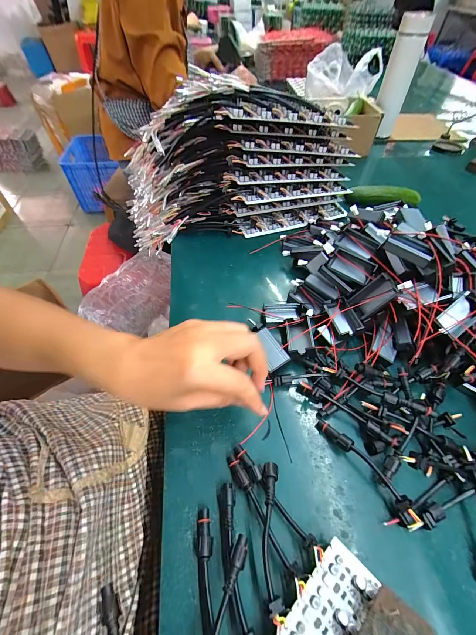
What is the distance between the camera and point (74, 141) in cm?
197.3

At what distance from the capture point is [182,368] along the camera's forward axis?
8.04 inches

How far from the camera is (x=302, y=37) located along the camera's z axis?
3.510ft

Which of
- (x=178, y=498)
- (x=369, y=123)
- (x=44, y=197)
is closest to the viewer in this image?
(x=178, y=498)

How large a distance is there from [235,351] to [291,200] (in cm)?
35.0

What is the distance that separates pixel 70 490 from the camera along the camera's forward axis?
0.831 ft

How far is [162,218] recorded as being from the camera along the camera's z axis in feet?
1.528

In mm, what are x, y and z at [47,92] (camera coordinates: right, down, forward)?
(-1383, -1633, 1953)

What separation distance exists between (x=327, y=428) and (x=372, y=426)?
1.66 inches

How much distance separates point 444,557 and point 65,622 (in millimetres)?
298

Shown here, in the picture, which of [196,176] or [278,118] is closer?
[278,118]

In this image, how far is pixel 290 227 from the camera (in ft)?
1.578

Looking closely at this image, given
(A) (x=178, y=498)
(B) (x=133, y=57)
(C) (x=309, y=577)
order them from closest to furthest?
(C) (x=309, y=577) → (A) (x=178, y=498) → (B) (x=133, y=57)

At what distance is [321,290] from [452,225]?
33.7cm

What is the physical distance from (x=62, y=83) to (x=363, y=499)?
2.820m

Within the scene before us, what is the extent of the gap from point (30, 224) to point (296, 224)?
6.596 ft

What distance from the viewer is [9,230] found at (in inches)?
67.60

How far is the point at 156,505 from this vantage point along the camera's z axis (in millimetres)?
325

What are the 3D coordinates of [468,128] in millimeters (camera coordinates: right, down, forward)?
(623, -513, 728)

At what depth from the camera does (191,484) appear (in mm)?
243

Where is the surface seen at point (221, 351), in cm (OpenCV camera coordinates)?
(-1.3, 2.8, 22.0)

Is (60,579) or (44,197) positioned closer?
(60,579)

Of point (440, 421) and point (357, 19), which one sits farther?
point (357, 19)
